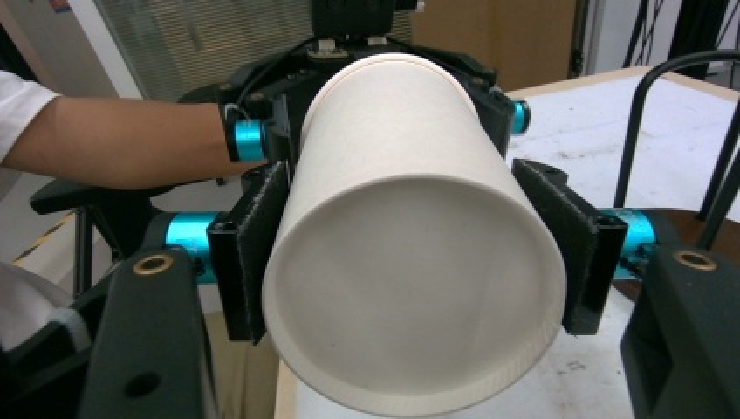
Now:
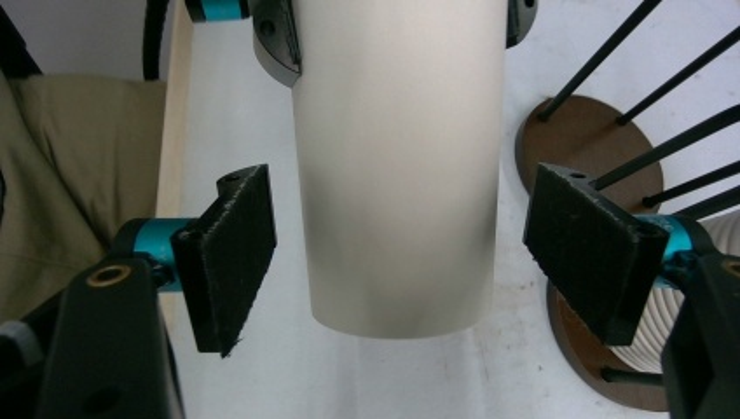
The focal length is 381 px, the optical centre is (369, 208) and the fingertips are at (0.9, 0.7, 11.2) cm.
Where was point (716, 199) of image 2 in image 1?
out of view
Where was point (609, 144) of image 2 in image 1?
[704, 237]
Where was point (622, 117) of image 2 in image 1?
[699, 215]
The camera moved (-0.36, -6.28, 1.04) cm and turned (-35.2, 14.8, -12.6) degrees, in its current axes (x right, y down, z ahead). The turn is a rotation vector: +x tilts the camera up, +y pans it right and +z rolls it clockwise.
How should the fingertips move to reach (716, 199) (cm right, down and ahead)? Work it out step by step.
Same point in image 1: out of view, so can't triangulate
Estimated depth ≈ 14.8 cm
Right of the camera = (x - centre x) · depth / focal length = (716 - 369) · 14.8 / 381 = 13.5 cm
Down from the camera = (y - centre y) · depth / focal length = (199 - 208) · 14.8 / 381 = -0.3 cm
Offset = (right, down, depth) - fingertips = (13.5, -0.3, 14.8) - (0.9, 0.7, 11.2) = (12.6, -1.0, 3.6) cm
Between the fingers? no
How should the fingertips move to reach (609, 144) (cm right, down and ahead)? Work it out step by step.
Same point in image 1: (704, 237)
Lens distortion: small
With the camera's turn undone = (704, 237) rotated by (35.2, -14.8, 12.6) degrees = (591, 61)
Shift in y = 61 - 144 = -83 px
Pixels from centre = 61 - 208 = -147 px
Depth = (focal length · move down - pixels from centre · move ahead) / shift = (381 · (-6.28) - (-147) · 1.04) / (-83) = (-2392.68 - (-152.88)) / (-83) = -2239.8 / (-83) = 27.0 cm
Right of the camera ≈ 17.2 cm
Down from the camera ≈ -4.7 cm
Offset = (right, down, depth) - fingertips = (17.2, -4.7, 27.0) - (0.9, 0.7, 11.2) = (16.3, -5.4, 15.8) cm
Between the fingers? no
